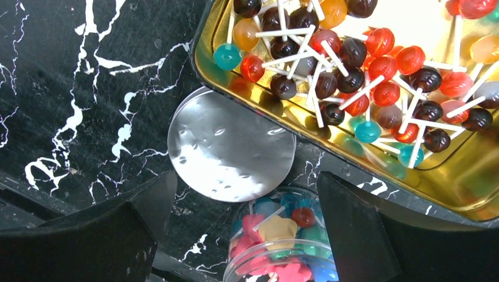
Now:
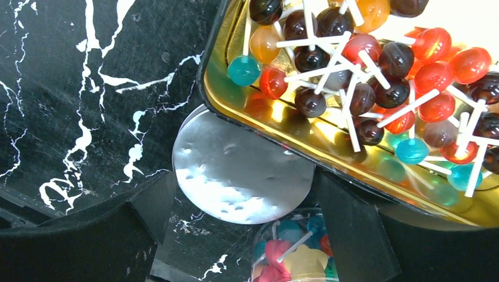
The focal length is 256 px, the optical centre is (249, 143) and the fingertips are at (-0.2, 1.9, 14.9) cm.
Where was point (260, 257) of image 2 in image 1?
[238, 231]
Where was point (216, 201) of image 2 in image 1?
[208, 180]
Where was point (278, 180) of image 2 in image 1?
[263, 158]
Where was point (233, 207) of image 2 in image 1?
[222, 186]
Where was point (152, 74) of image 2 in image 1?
[144, 59]
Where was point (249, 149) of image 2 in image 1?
[237, 130]
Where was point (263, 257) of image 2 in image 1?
[240, 231]
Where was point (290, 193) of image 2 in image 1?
[274, 171]
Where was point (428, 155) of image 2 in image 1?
[381, 135]
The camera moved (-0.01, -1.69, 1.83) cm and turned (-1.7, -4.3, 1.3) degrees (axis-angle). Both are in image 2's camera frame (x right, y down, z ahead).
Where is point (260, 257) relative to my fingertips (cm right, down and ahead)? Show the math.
Same point in image 1: (238, 231)
Lens distortion: small
With the camera's turn undone = (238, 231) rotated by (1.7, 4.3, -1.3) degrees = (259, 223)
Parallax in y = 223 - 257 = -34 px
Pixels from centre = 223 - 143 = 80 px
Depth = (focal length * move down - pixels from centre * move ahead) / parallax = (256 * (-1.69) - 80 * 1.83) / (-34) = (-432.64 - 146.4) / (-34) = -579.04 / (-34) = 17.0 cm
Right of the camera = (x - centre x) * depth / focal length = (260 - 249) * 17.0 / 256 = 0.7 cm
Down from the camera = (y - centre y) * depth / focal length = (257 - 143) * 17.0 / 256 = 7.6 cm
Offset = (right, down, depth) - fingertips = (0.7, 7.6, 17.0) - (-0.2, 1.9, 14.9) = (0.9, 5.7, 2.1) cm
Between the fingers? no
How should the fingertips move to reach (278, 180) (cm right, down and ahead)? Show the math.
Same point in image 1: (263, 158)
Lens distortion: small
With the camera's turn undone = (263, 158) rotated by (1.7, 4.3, -1.3) degrees = (283, 150)
Parallax in y = 150 - 180 = -30 px
Pixels from centre = 150 - 143 = 7 px
Depth = (focal length * move down - pixels from centre * move ahead) / parallax = (256 * (-1.69) - 7 * 1.83) / (-30) = (-432.64 - 12.81) / (-30) = -445.45 / (-30) = 14.8 cm
Right of the camera = (x - centre x) * depth / focal length = (278 - 249) * 14.8 / 256 = 1.7 cm
Down from the camera = (y - centre y) * depth / focal length = (180 - 143) * 14.8 / 256 = 2.1 cm
Offset = (right, down, depth) - fingertips = (1.7, 2.1, 14.8) - (-0.2, 1.9, 14.9) = (1.9, 0.2, -0.1) cm
Between the fingers? yes
